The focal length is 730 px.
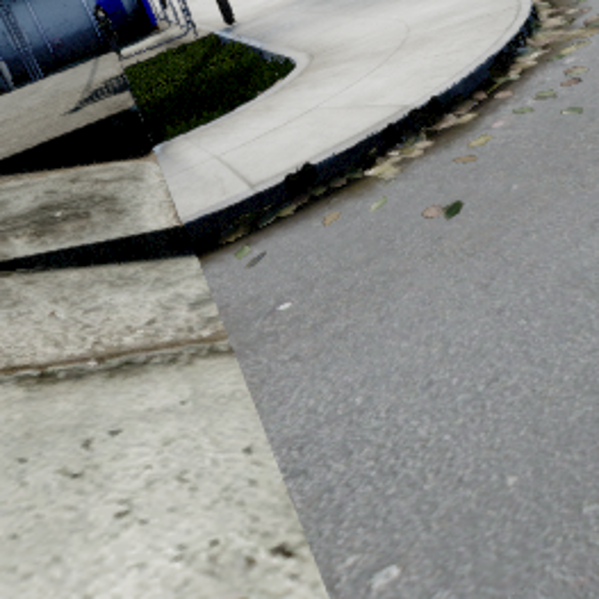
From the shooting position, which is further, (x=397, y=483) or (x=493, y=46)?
(x=493, y=46)

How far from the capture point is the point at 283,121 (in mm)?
7009

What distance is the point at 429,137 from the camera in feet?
18.9

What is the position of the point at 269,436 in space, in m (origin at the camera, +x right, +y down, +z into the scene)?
(-0.13, 0.57, 3.17)

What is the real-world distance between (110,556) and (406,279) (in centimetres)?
207

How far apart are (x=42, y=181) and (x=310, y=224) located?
3.43 metres

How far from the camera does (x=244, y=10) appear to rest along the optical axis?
1903 cm

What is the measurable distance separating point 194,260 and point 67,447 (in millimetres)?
2231

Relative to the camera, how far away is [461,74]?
6317 mm

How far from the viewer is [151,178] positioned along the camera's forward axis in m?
6.73

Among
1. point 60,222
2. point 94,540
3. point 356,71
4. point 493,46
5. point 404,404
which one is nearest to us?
point 94,540

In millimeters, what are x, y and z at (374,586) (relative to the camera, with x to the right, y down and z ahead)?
(235, 884, 2337)

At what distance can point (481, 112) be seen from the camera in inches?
230

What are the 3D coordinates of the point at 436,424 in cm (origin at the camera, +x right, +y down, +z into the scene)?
(53, 48, 286)

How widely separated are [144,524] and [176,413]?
73 centimetres

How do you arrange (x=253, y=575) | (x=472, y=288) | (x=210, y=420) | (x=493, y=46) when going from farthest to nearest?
(x=493, y=46), (x=472, y=288), (x=210, y=420), (x=253, y=575)

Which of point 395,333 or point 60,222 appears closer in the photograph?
point 395,333

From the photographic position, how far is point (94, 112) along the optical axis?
8292 millimetres

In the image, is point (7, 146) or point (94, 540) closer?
point (94, 540)

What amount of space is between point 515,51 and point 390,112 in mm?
1746

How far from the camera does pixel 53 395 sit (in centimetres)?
358

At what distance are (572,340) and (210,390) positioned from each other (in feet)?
5.47

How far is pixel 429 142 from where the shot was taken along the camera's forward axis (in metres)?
5.64
